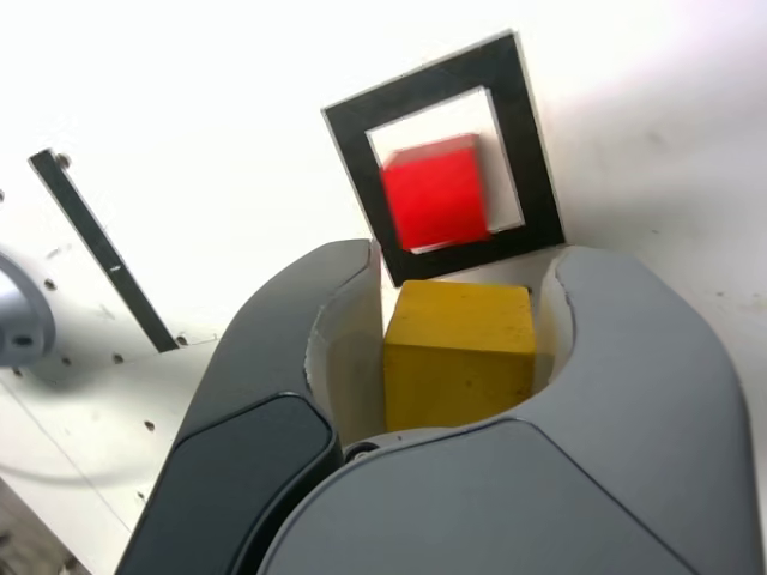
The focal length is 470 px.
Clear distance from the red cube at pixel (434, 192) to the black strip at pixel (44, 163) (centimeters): 20.0cm
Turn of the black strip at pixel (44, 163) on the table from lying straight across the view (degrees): 67°
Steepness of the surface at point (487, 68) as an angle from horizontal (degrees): 0°
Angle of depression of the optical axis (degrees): 60°
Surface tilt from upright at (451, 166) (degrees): 86°
